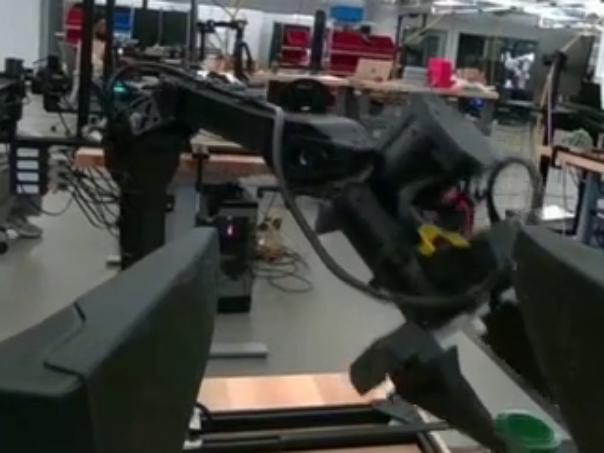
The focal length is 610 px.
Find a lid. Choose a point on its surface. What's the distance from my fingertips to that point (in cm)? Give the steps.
Where the fingertips would meet: pixel (367, 257), depth ≈ 10.9 cm
Lid: pixel (528, 435), depth ≈ 42.0 cm
Forward = object depth - fingertip depth = 42.0 - 10.9 = 31.1 cm
Right of the fingertips ≈ 14.3 cm
Down from the fingertips ≈ 17.8 cm
Straight-line distance = sqrt(forward^2 + right^2 + down^2) = sqrt(31.1^2 + 14.3^2 + 17.8^2) = 38.6 cm
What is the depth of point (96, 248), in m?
3.695
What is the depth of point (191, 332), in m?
0.088
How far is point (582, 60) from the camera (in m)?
4.421
